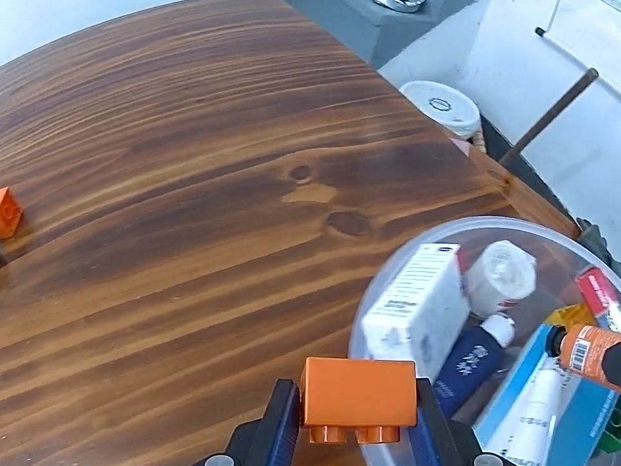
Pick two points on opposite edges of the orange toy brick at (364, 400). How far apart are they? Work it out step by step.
True size ~ 3.1 cm
Endpoints: (302, 399), (417, 402)
Size in pixels = sqrt((417 - 302)**2 + (402 - 399)**2) = 115 px
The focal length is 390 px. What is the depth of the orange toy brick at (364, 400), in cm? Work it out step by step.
Distance = focal length * true size / size in pixels = 390 * 3.1 / 115 = 10.5 cm
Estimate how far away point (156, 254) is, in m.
0.240
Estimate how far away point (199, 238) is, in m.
0.250
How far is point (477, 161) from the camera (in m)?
0.818
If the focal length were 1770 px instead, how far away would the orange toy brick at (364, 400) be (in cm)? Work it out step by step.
Distance = focal length * true size / size in pixels = 1770 * 3.1 / 115 = 47.7 cm
